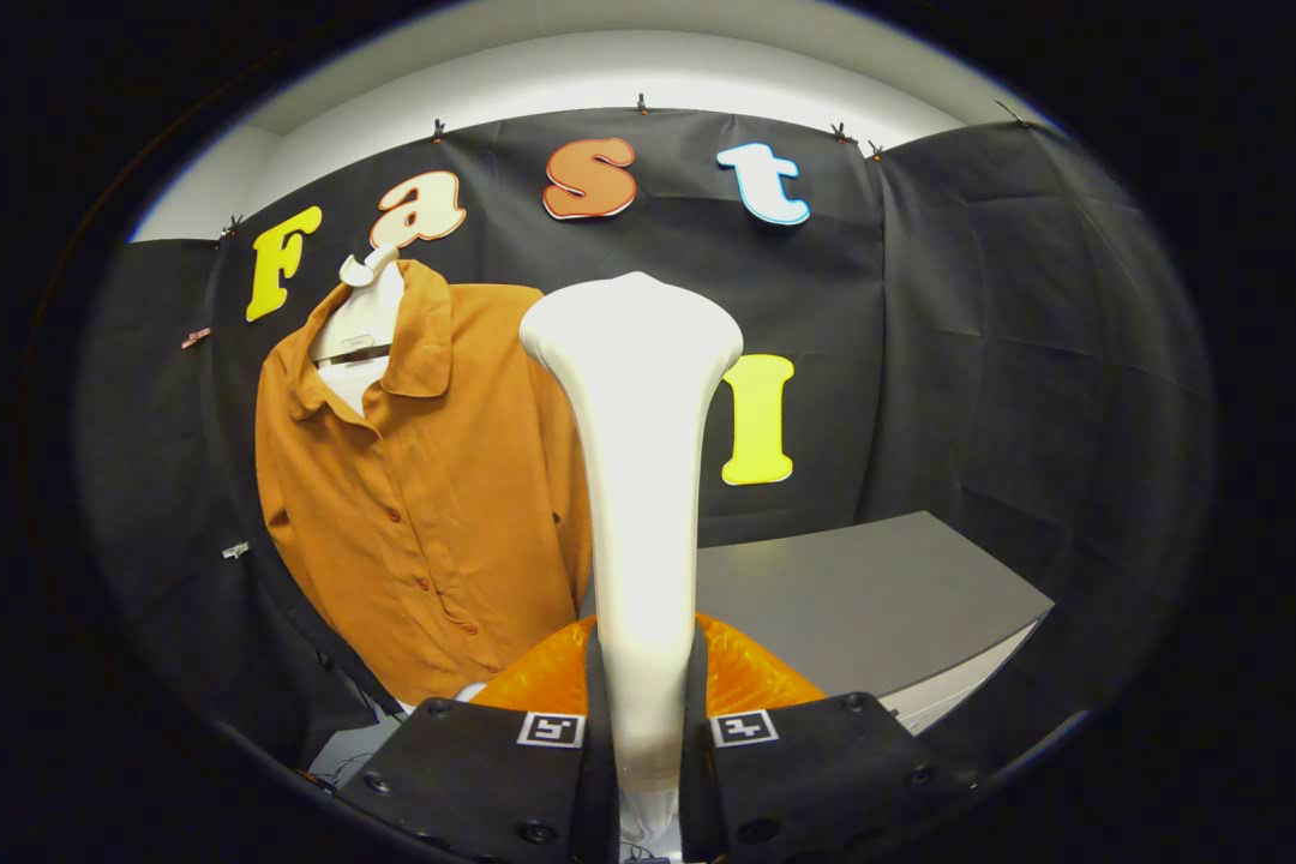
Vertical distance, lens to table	31.0 centimeters
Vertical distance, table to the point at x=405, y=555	10.8 centimeters
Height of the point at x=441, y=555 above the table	10.6 centimeters
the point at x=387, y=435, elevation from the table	25.2 centimeters
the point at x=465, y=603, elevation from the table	3.7 centimeters
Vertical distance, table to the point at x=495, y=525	13.8 centimeters
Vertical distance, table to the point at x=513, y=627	0.0 centimeters
